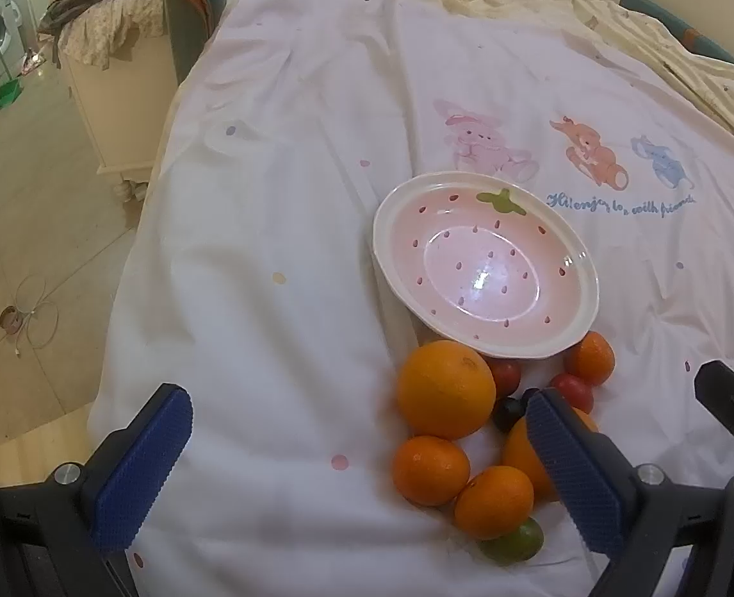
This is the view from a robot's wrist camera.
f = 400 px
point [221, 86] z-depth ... 0.399 m
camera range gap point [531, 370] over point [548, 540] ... 0.082 m
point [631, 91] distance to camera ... 0.611 m
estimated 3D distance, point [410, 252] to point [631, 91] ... 0.717 m
